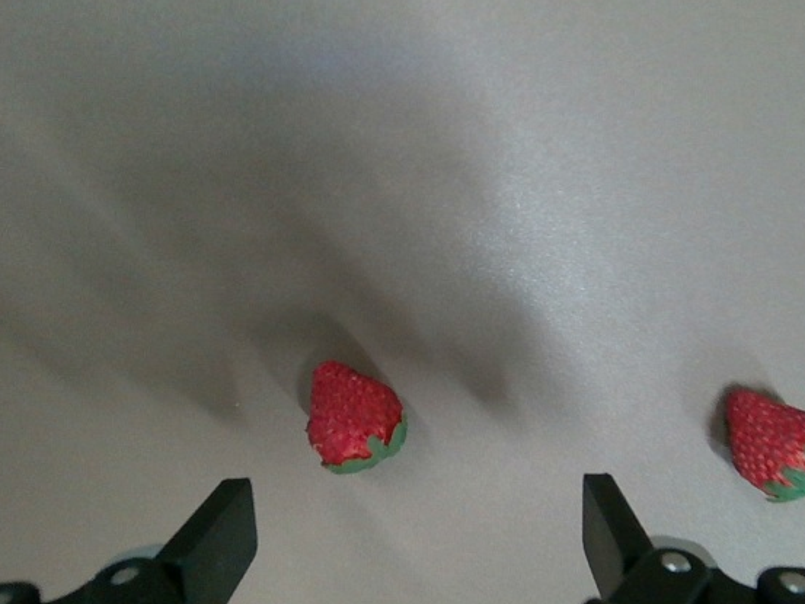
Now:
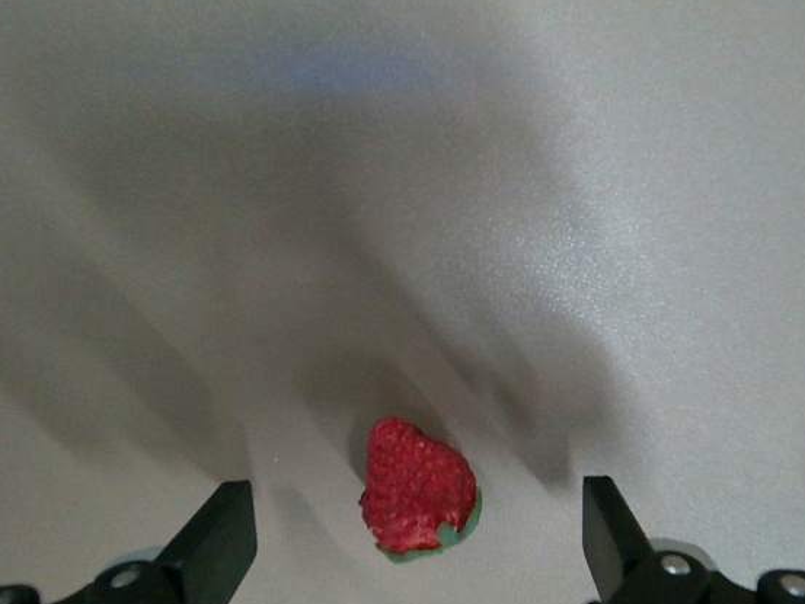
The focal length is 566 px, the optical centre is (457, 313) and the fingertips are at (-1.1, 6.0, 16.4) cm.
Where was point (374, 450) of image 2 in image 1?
[316, 385]
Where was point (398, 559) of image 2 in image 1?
[336, 468]
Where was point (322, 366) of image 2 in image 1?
[272, 319]
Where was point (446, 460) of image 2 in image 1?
[374, 388]
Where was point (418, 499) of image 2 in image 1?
[351, 418]
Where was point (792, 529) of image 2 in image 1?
[675, 441]
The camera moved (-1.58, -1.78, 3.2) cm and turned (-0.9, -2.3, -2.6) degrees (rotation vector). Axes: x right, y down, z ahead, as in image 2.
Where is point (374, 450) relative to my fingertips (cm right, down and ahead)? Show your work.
Same point in image 1: (316, 385)
Lens distortion: small
With the camera's turn undone = (316, 385) rotated by (0.9, 2.3, 2.6) degrees = (337, 369)
Parallax in y = 369 - 450 = -81 px
Pixels from centre = 369 - 313 = 56 px
Depth = (focal length * move down - pixels from centre * move ahead) / parallax = (566 * (-1.78) - 56 * 3.2) / (-81) = (-1007.48 - 179.2) / (-81) = -1186.68 / (-81) = 14.7 cm
Right of the camera = (x - centre x) * depth / focal length = (374 - 457) * 14.7 / 566 = -2.2 cm
Down from the camera = (y - centre y) * depth / focal length = (450 - 313) * 14.7 / 566 = 3.6 cm
From the fingertips = (right, down, depth) - fingertips = (-2.2, 3.6, 14.7) - (-1.1, 6.0, 16.4) = (-1.1, -2.4, -1.7) cm
If I closed now, would that point be between the fingertips? no
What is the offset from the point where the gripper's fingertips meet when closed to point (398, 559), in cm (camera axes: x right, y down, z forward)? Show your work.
Same point in image 1: (336, 468)
Lens distortion: small
With the camera's turn undone = (336, 468) rotated by (0.9, 2.3, 2.6) degrees = (353, 452)
Parallax in y = 452 - 559 = -107 px
Pixels from centre = 452 - 313 = 139 px
Depth = (focal length * move down - pixels from centre * move ahead) / parallax = (566 * (-1.78) - 139 * 3.2) / (-107) = (-1007.48 - 444.8) / (-107) = -1452.28 / (-107) = 13.6 cm
Right of the camera = (x - centre x) * depth / focal length = (398 - 457) * 13.6 / 566 = -1.4 cm
Down from the camera = (y - centre y) * depth / focal length = (559 - 313) * 13.6 / 566 = 5.9 cm
From the fingertips = (right, down, depth) - fingertips = (-1.4, 5.9, 13.6) - (-1.1, 6.0, 16.4) = (-0.3, -0.1, -2.8) cm
If I closed now, would that point be between the fingertips? maybe
